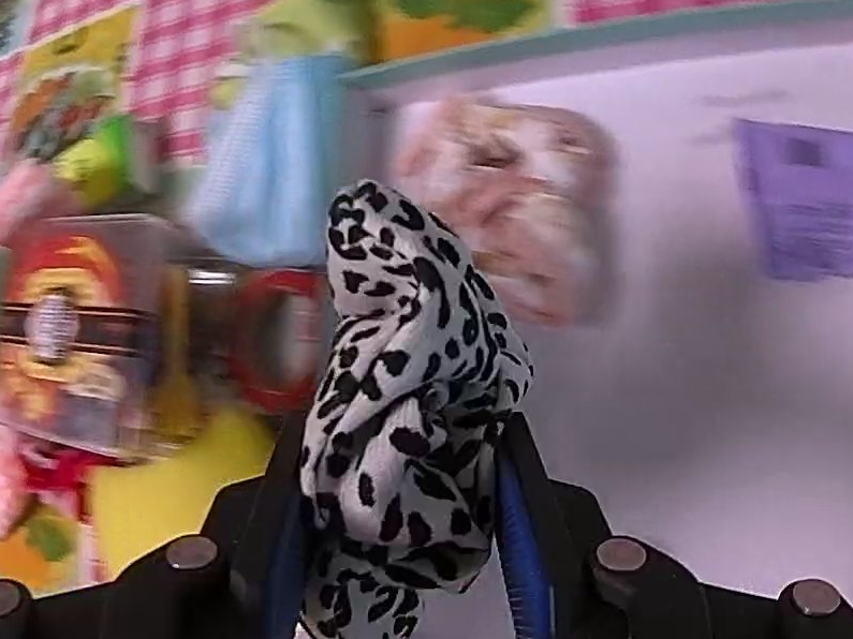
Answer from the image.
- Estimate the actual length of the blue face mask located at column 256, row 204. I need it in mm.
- 91 mm
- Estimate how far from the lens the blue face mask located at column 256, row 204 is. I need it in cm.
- 27.1 cm
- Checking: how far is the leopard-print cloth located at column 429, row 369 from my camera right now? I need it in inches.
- 3.8 in
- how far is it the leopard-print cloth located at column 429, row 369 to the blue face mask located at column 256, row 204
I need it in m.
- 0.190 m
